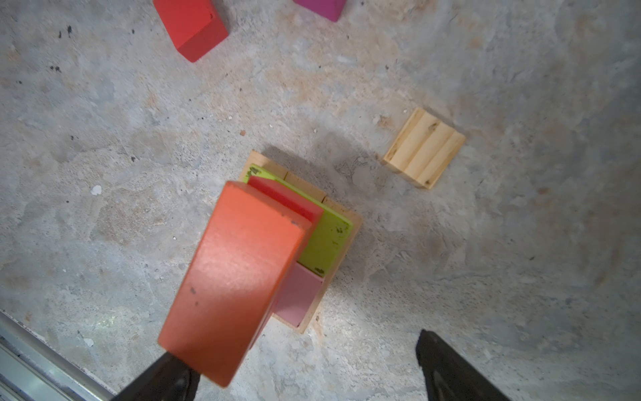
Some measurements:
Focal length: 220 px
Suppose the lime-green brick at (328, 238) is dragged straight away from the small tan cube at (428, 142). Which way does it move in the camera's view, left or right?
left
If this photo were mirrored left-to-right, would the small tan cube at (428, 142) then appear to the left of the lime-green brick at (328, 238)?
yes
